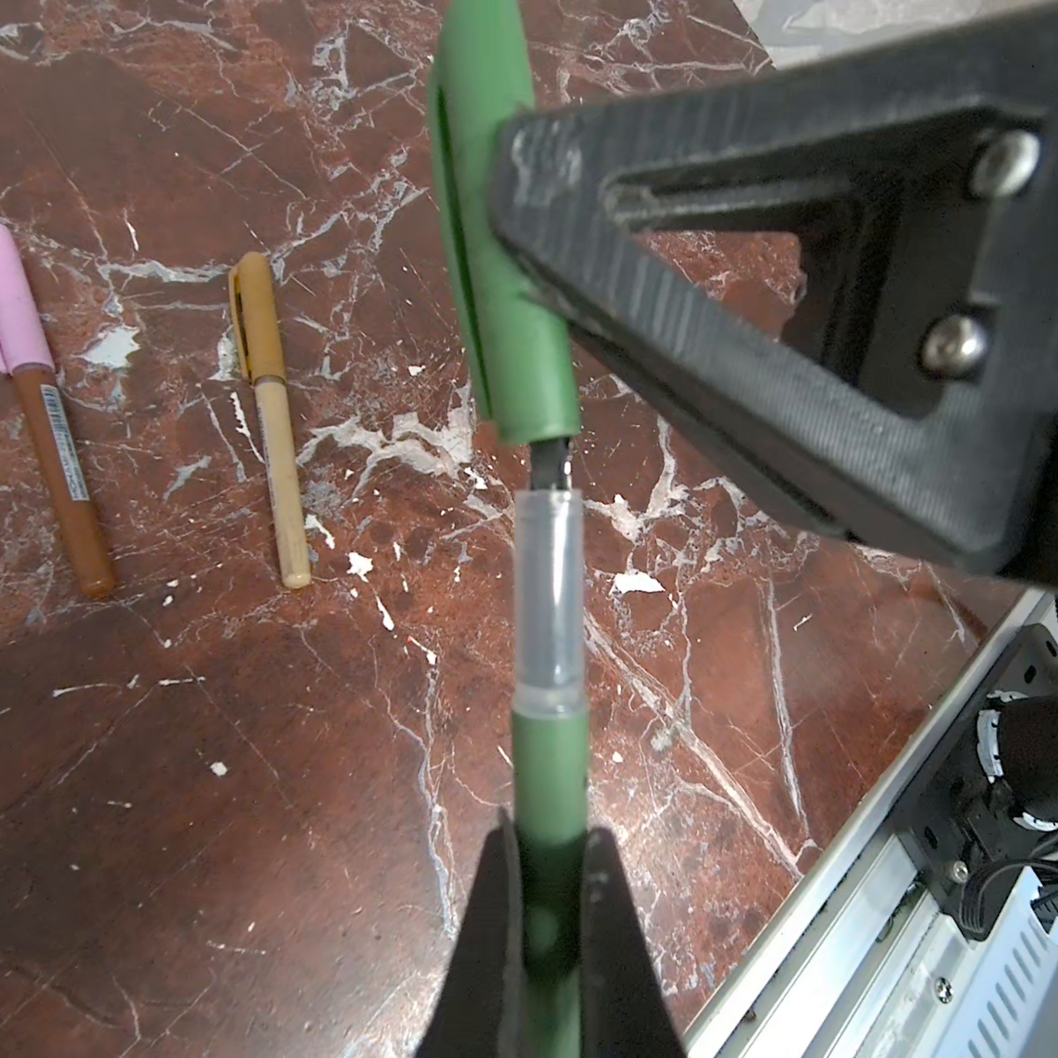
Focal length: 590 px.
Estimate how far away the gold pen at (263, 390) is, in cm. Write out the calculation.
Physical span ≈ 13.8 cm
Opposite edges: (246, 255), (289, 587)
Span in pixels = √((289 - 246)² + (587 - 255)²) = 335 px
Depth = focal length × physical span / span in pixels = 590 × 13.8 / 335 = 24.3 cm
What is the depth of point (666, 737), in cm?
27.6
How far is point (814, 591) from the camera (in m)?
0.343
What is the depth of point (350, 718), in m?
0.227
